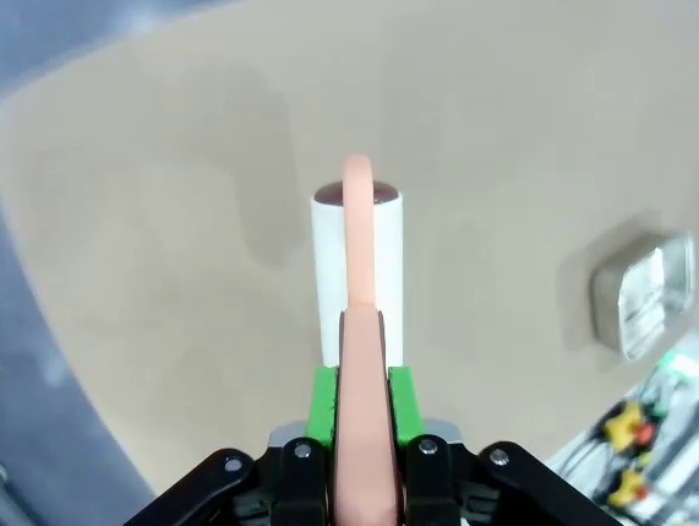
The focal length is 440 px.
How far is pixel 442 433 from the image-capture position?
0.380ft

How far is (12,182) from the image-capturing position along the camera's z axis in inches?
10.39

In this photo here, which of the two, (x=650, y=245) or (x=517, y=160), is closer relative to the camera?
(x=517, y=160)

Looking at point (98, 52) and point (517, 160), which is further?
point (517, 160)

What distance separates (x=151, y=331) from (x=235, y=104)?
18.7 centimetres

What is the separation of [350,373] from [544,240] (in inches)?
14.92

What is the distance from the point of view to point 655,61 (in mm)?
489

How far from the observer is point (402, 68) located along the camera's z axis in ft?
1.17

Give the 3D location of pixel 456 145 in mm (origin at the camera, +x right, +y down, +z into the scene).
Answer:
(97, -108, 389)

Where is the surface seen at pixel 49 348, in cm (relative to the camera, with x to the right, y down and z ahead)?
(-59.8, 16.6, 73.2)

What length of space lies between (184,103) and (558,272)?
41.2 cm

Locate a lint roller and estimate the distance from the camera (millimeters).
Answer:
(358, 261), 164 millimeters

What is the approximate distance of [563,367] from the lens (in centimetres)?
49.0

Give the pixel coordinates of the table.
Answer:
(508, 133)

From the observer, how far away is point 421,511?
85 mm

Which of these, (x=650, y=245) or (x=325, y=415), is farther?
(x=650, y=245)

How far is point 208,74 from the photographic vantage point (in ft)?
1.00

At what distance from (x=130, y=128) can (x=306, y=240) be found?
16.5cm

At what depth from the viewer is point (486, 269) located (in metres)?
0.42
